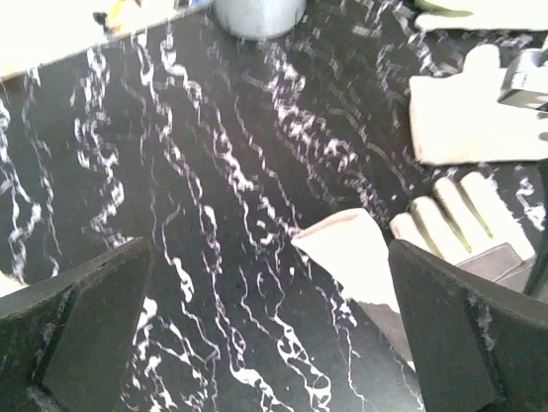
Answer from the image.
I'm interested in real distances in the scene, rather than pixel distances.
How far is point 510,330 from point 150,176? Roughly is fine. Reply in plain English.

Straight line: 0.48 meters.

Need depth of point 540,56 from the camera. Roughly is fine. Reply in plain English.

Looks like 0.20 meters.

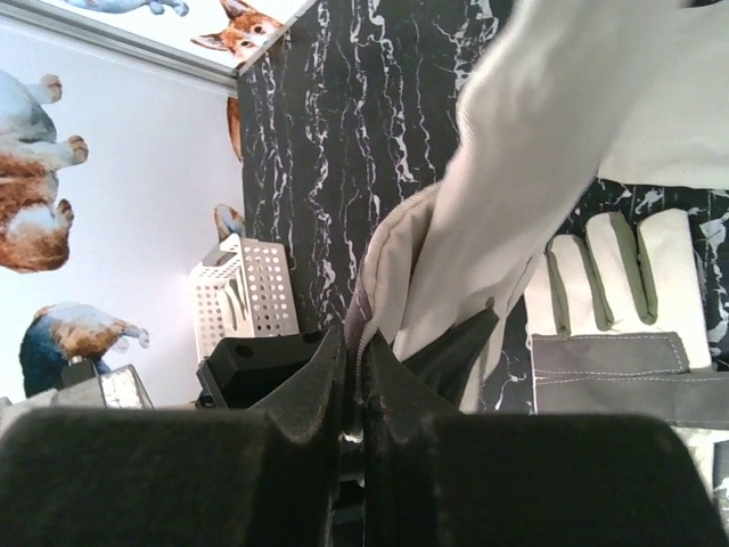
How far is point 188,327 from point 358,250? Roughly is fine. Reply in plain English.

Straight line: 0.39 meters.

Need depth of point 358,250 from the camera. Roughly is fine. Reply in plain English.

Looks like 0.59 meters.

